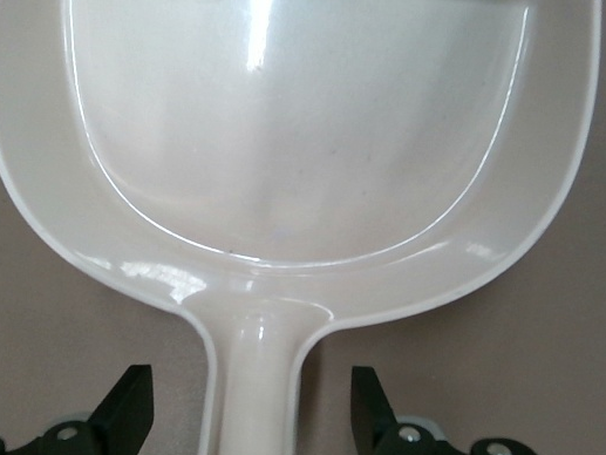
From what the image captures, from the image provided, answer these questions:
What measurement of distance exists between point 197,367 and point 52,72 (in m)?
0.146

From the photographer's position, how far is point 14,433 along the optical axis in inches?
8.08

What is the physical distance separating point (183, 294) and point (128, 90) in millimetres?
97

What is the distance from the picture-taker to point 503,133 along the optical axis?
0.203 m

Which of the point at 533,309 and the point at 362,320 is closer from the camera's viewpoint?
the point at 362,320

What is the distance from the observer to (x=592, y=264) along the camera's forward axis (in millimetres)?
210

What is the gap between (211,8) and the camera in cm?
20.2

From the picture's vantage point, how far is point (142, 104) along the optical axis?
0.200 metres

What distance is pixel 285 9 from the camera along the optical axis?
0.203 metres

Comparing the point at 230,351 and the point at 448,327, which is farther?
the point at 448,327

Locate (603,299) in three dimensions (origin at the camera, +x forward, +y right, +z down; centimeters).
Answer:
(21.0, 13.5, 3.3)

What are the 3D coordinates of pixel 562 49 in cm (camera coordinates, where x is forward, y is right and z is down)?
(20.1, 11.2, -7.7)

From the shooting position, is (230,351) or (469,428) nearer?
(230,351)

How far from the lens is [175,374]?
0.678 feet

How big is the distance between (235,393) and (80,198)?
0.327 ft

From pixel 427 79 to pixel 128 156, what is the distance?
13.8 centimetres

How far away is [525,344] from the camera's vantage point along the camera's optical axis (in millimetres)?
210

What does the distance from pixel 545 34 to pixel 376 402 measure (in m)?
0.175

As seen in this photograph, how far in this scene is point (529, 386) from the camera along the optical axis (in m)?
0.210

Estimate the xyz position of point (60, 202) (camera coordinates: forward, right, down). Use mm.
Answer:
(168, -92, -10)

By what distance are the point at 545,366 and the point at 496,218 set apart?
0.076 meters
